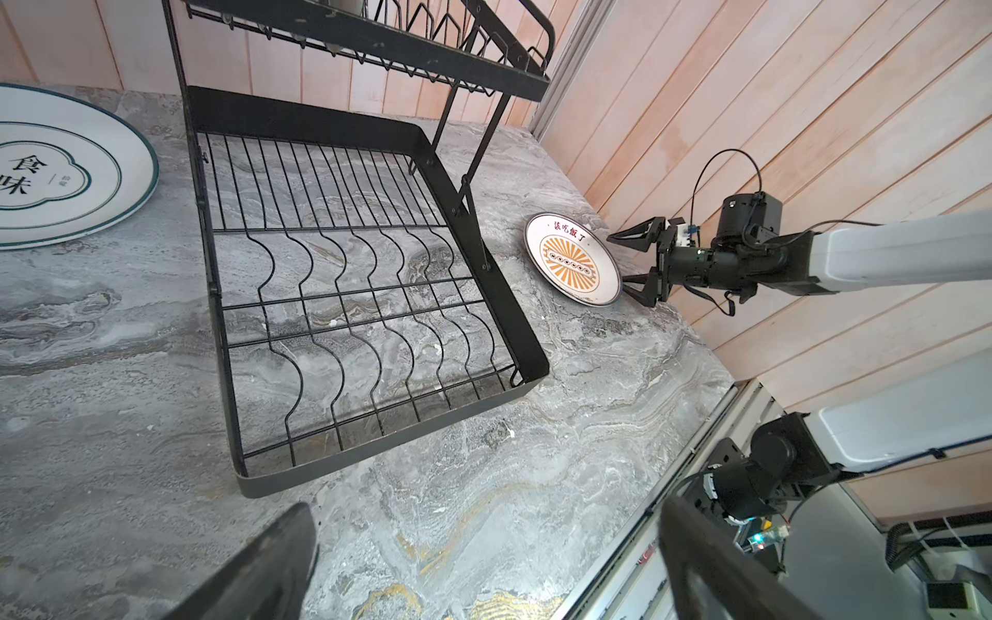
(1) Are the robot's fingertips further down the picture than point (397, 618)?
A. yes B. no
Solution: B.
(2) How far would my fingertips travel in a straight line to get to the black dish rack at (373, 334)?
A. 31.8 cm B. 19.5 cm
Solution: A.
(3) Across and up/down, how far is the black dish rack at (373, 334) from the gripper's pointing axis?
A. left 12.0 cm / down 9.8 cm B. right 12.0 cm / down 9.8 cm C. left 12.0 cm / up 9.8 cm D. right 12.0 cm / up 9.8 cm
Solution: A.
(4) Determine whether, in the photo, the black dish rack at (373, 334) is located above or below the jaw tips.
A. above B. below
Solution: A.
